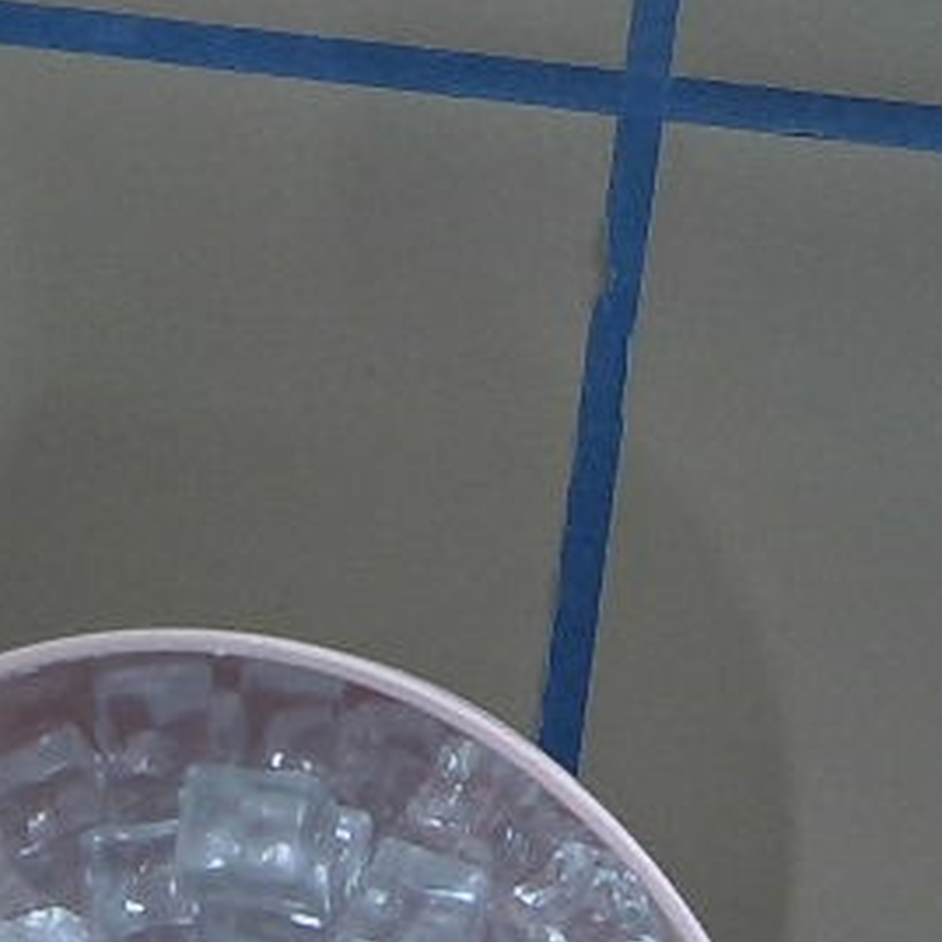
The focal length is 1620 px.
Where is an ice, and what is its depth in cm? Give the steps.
Location: (257, 831)
Endpoints: (181, 827), (333, 849)
Apparent size = sqrt((333 - 181)^2 + (849 - 827)^2) = 154 px
Physical size ≈ 2.7 cm
Depth = focal length * physical size / apparent size = 1620 * 2.7 / 154 = 28.4 cm
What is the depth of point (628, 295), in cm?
35.8
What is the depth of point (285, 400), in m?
0.363
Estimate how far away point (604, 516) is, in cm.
35.6
